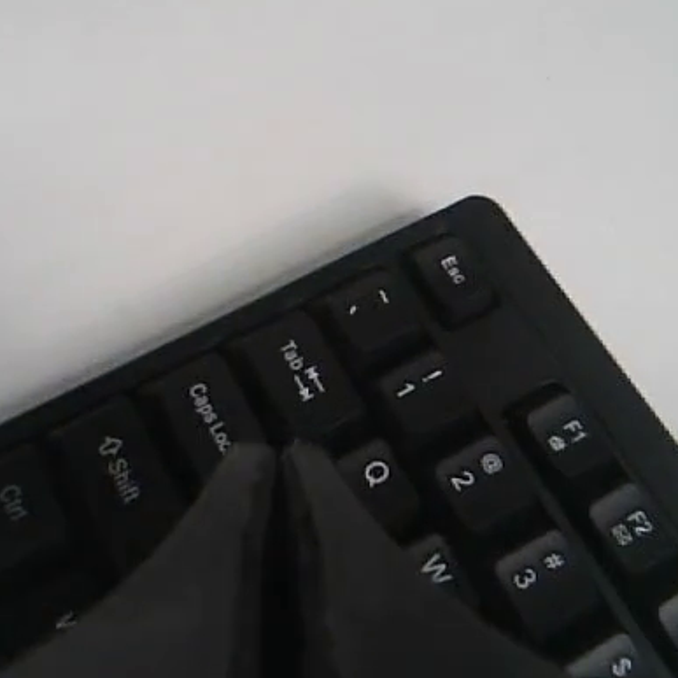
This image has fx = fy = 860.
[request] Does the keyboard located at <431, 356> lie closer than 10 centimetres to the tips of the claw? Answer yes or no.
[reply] Yes.
